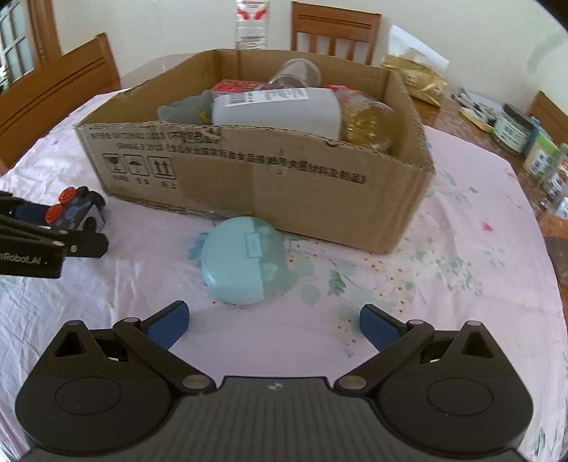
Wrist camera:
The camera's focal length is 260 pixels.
- By how much does the camera's distance to pixel (457, 77) exceed its distance to pixel (200, 154)? In millimetres, please. Format: JSON
- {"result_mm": 705}
- Checking: how far is pixel (386, 162) from my camera right now? In millimetres, please. Format: JSON
- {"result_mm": 116}
- Along the viewing direction, how far away is pixel (60, 237)? In millimetres, please. Format: JSON
- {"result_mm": 120}
- Looking at this photo, what's the depth of pixel (157, 160)? In millimetres, please. Format: JSON
- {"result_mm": 156}
- What's the depth of pixel (313, 315) in this frame? In millimetres, please. Format: JSON
- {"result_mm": 151}
- From this vantage point, how far off is pixel (101, 291)? In millimetres, please. Format: JSON
- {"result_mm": 154}
- How far from pixel (313, 315) is pixel (101, 291)? In millimetres, please. Format: JSON
- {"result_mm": 144}
